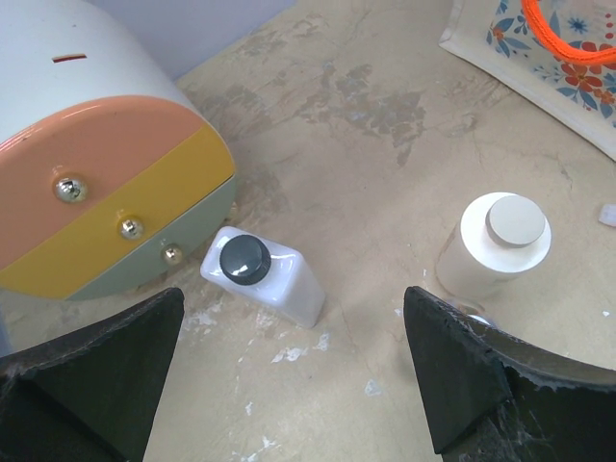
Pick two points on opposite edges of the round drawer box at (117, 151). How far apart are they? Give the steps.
Real size ≈ 27.0 cm
Edge pixels: (117, 22), (117, 291)
Apparent size = 291 - 22 = 269 px
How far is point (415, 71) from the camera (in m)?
0.519
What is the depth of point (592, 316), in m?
0.383
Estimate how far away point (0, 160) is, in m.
0.238
